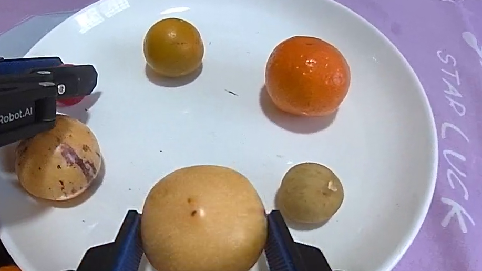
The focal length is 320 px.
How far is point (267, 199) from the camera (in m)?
0.154
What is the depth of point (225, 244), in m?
0.103
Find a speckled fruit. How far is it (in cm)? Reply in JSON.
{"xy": [58, 156], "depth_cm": 13.6}
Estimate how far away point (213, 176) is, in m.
0.115
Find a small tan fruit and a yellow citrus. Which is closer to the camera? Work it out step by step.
Small tan fruit: at (309, 192), depth ≈ 13.1 cm
Yellow citrus: at (174, 47), depth ≈ 18.7 cm
Comparison: 13.1 < 18.7
Closer: small tan fruit
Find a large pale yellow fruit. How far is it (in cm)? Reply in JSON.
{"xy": [203, 232], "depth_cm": 10.3}
